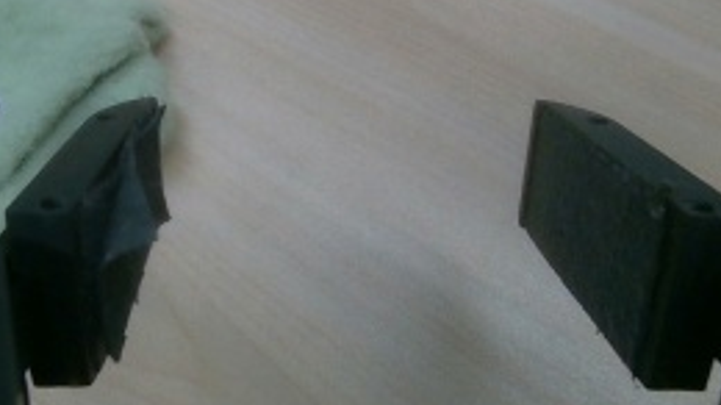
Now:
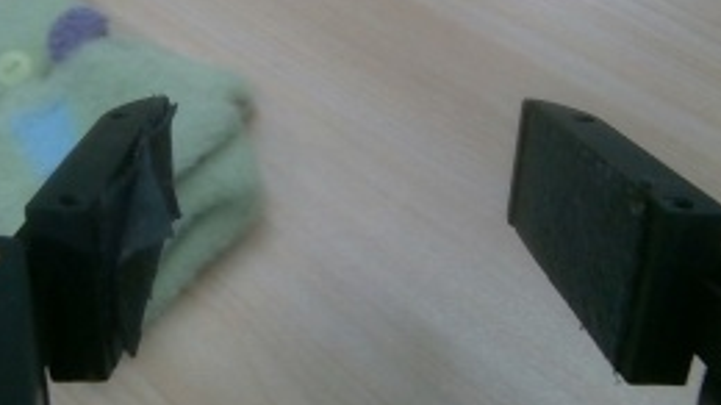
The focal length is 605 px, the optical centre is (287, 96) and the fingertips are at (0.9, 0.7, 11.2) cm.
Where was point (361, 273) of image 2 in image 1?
[285, 194]
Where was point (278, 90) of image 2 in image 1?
[193, 9]
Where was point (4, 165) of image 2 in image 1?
out of view
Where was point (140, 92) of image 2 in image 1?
[33, 16]
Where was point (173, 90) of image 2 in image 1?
[71, 11]
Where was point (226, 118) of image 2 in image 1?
[127, 34]
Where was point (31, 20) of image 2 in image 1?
out of view
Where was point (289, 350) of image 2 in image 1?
[209, 281]
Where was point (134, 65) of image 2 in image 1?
out of view
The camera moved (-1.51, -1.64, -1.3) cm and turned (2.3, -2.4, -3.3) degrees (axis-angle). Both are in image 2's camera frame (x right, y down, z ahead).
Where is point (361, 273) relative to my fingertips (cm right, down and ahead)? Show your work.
Match in image 1: (285, 194)
Lens distortion: small
Corrected for the turn = (285, 194) rotated by (-2.3, 2.4, 3.3) degrees = (304, 220)
Parallax in x = 304 - 361 = -57 px
Pixels from centre = 304 - 287 = 17 px
Depth = (focal length × move right - pixels from centre × move ahead) / parallax = (605 × (-1.51) - 17 × (-1.3)) / (-57) = (-913.55 - (-22.1)) / (-57) = -891.45 / (-57) = 15.6 cm
Right of the camera = (x - centre x) × depth / focal length = (361 - 287) × 15.6 / 605 = 1.9 cm
Down from the camera = (y - centre y) × depth / focal length = (273 - 96) × 15.6 / 605 = 4.6 cm
From the fingertips = (right, down, depth) - fingertips = (1.9, 4.6, 15.6) - (0.9, 0.7, 11.2) = (1.0, 3.9, 4.4) cm
Would closing now pinch that exact spot? no
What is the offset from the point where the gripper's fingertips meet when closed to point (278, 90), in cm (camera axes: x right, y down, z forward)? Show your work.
Match in image 1: (193, 9)
Lens distortion: small
Corrected for the turn = (193, 9) rotated by (-2.3, 2.4, 3.3) degrees = (224, 30)
Parallax in y = 30 - 90 = -60 px
Pixels from centre = 30 - 96 = -66 px
Depth = (focal length × move down - pixels from centre × move ahead) / parallax = (605 × (-1.64) - (-66) × (-1.3)) / (-60) = (-992.2 - 85.8) / (-60) = -1078 / (-60) = 18.0 cm
Right of the camera = (x - centre x) × depth / focal length = (278 - 287) × 18.0 / 605 = -0.3 cm
Down from the camera = (y - centre y) × depth / focal length = (90 - 96) × 18.0 / 605 = -0.2 cm
From the fingertips = (right, down, depth) - fingertips = (-0.3, -0.2, 18.0) - (0.9, 0.7, 11.2) = (-1.2, -0.9, 6.8) cm
Would closing now pinch that exact spot? no
